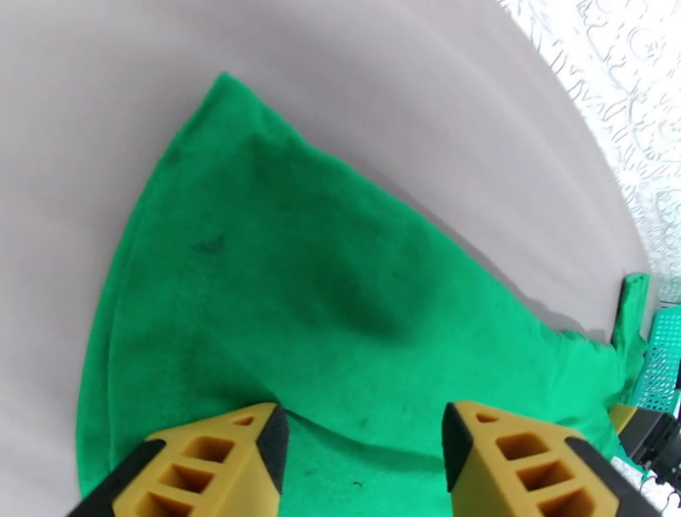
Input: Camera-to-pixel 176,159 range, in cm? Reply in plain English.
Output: 7.3 centimetres from the camera.
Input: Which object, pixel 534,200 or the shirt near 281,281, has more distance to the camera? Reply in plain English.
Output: Probably pixel 534,200.
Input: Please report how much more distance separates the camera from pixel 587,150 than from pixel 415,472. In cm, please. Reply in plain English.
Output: It's 9.5 centimetres farther away.
